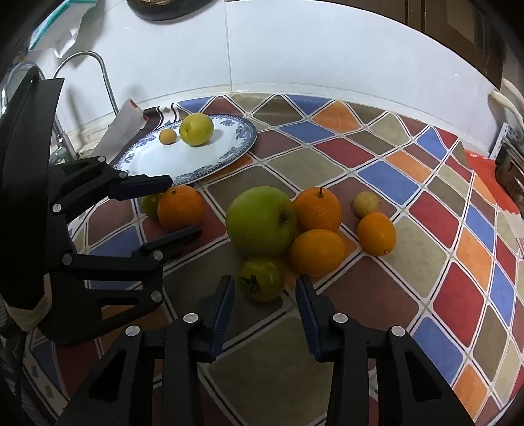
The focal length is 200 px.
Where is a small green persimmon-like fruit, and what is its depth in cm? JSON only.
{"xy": [261, 279], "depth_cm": 11.5}
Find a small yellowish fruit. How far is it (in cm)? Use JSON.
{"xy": [366, 204], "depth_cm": 15.9}
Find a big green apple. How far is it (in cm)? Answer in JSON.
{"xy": [261, 221], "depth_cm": 12.2}
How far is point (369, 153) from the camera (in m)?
0.255
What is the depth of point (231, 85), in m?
0.326
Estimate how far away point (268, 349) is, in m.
0.109
